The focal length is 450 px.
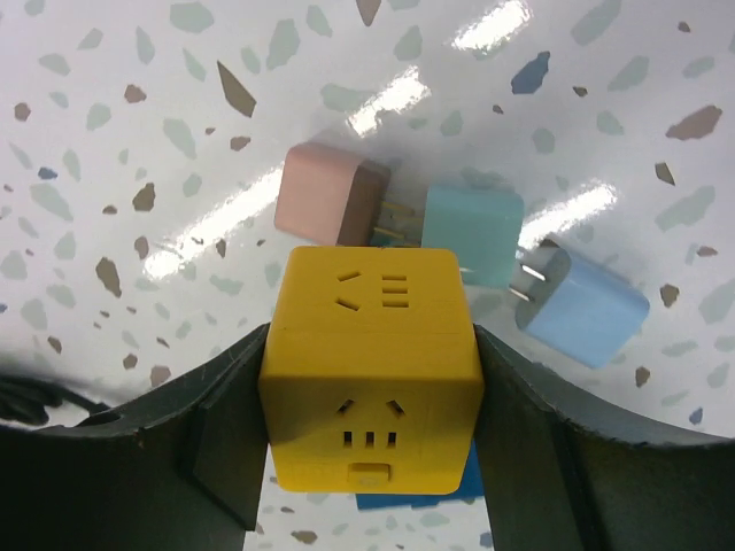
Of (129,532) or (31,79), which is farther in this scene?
(31,79)

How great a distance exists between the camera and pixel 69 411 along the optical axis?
31.5 centimetres

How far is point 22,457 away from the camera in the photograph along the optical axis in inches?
1.79

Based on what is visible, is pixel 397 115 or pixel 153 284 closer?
pixel 397 115

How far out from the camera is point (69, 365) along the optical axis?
0.977ft

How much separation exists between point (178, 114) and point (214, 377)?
0.170 metres

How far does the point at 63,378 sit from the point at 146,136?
186 millimetres

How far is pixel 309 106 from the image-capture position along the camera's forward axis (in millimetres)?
209

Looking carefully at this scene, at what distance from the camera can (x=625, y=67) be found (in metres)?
0.185

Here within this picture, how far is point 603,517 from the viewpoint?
2.46 inches

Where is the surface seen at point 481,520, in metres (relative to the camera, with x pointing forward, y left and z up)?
(0.301, -0.071, -0.160)

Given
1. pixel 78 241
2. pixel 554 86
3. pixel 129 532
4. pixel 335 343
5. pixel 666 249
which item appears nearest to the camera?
pixel 129 532

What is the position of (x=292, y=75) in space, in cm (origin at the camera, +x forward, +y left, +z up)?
(20.5, 3.9, 9.5)

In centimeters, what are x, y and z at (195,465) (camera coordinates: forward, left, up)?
(8.0, 3.2, -3.3)

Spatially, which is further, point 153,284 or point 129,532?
point 153,284

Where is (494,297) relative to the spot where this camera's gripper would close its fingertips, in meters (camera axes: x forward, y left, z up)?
(0.086, -0.063, 0.010)

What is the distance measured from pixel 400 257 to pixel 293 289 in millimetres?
38

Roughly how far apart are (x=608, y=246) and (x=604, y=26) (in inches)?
3.73

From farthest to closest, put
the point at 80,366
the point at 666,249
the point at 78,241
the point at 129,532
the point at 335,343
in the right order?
the point at 80,366, the point at 78,241, the point at 666,249, the point at 335,343, the point at 129,532

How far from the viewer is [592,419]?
0.074 m

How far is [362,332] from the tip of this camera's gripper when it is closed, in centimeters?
2.6

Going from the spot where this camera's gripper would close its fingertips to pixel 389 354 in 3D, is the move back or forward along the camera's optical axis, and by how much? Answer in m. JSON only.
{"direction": "back", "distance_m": 0.031}

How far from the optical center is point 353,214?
0.200 m

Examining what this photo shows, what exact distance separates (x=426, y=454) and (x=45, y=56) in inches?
9.97

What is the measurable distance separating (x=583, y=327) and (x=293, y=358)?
0.143m

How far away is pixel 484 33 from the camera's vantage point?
188mm

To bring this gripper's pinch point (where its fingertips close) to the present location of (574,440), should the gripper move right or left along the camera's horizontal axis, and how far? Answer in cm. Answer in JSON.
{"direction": "right", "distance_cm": 3.1}
